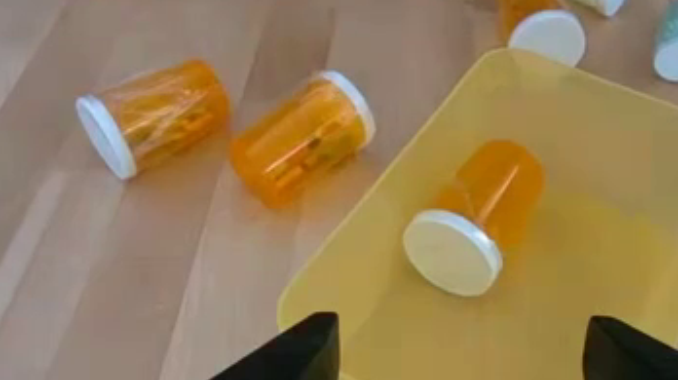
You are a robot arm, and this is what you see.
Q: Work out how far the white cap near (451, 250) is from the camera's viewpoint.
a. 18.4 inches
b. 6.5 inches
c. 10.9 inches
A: c
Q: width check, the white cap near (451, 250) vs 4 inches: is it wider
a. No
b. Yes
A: a
